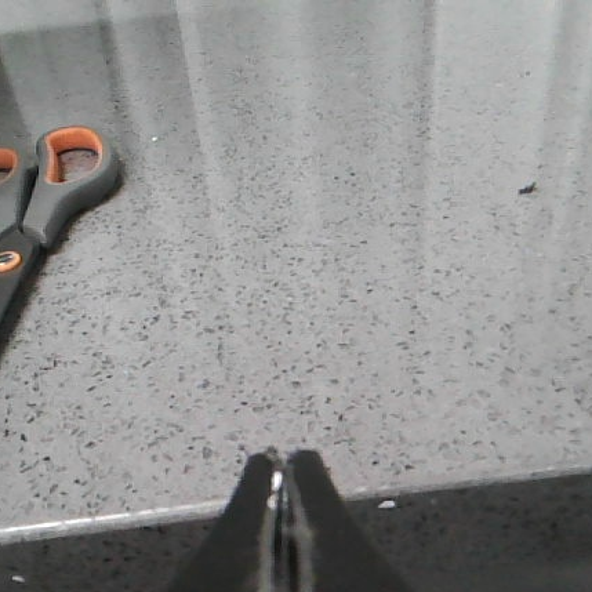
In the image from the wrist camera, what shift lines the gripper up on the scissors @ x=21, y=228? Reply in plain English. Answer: Adjust 0.101 m to the left and 0.010 m up.
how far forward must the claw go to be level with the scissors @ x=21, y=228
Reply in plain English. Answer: I'd say 0.165 m.
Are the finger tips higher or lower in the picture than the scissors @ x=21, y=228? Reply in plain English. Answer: In the picture, the finger tips appear lower than the scissors @ x=21, y=228.
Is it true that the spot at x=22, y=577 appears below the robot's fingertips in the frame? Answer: Yes.
